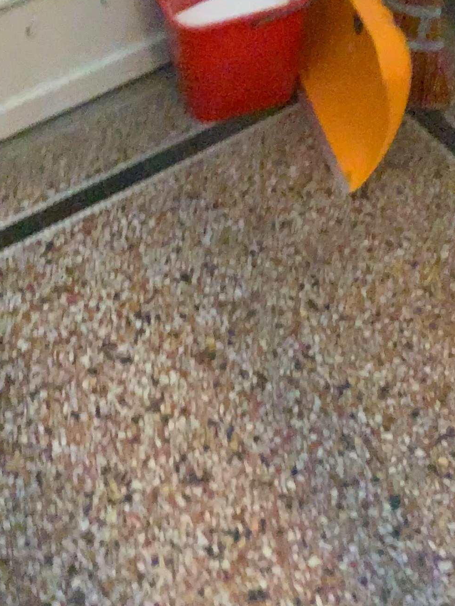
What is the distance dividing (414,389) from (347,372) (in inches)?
4.7

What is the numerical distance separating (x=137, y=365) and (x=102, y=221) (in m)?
0.35

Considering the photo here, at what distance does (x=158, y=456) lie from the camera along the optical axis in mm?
1247

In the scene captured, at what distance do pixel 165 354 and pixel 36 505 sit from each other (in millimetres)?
340

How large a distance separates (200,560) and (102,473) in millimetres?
223

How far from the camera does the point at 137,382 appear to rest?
133 cm

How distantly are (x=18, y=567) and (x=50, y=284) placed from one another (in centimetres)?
54

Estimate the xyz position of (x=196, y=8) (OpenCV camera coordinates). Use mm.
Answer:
(-66, -648, 1649)

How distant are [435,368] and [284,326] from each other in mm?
283

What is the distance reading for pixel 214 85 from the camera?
1.59 meters

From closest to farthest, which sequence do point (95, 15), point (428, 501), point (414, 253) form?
point (428, 501) < point (414, 253) < point (95, 15)

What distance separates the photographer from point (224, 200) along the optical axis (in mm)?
1554

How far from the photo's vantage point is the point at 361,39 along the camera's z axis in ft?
5.03

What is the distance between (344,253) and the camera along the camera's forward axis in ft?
4.80

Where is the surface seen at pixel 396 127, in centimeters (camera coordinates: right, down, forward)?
(38, -39, 164)

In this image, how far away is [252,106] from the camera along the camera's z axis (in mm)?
1645

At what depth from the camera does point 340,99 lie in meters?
1.58

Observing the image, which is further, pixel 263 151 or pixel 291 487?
pixel 263 151

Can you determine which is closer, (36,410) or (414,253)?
(36,410)

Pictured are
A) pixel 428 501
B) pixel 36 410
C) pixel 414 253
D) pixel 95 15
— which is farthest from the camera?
pixel 95 15

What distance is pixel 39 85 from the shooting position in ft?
5.30

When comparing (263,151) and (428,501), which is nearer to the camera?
(428,501)

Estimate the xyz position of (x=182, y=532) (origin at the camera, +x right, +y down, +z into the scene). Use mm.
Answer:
(-70, 366, 1173)
